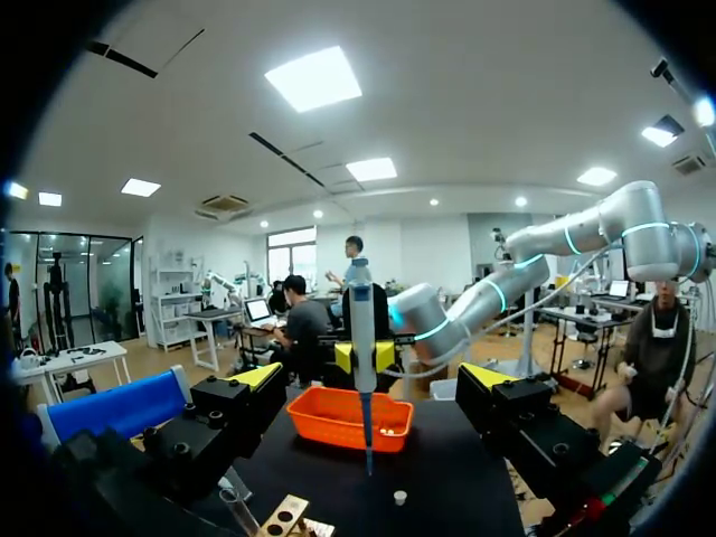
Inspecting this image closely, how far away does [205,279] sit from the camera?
2.314 m

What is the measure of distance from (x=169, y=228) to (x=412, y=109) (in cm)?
466.5

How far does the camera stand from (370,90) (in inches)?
58.26

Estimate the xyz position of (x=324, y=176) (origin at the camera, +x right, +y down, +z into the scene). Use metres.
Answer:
(-0.652, -1.513, 3.187)

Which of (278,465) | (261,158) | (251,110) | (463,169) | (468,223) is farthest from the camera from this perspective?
(468,223)

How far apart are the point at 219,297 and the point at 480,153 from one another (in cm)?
550.3

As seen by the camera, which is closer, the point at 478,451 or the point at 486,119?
the point at 478,451

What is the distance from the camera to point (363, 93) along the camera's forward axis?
59.85 inches

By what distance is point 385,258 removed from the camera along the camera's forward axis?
536.3 centimetres

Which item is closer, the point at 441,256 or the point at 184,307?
the point at 184,307

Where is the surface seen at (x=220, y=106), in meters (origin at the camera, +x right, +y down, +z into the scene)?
(-1.253, -1.460, 1.294)

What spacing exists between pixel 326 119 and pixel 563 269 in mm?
5958

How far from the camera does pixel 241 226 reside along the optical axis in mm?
4838

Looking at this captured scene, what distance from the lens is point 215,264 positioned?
15.128 feet

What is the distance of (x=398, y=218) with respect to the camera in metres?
5.330

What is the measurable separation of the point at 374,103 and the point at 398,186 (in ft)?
6.925

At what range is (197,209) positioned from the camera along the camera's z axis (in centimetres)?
351.8

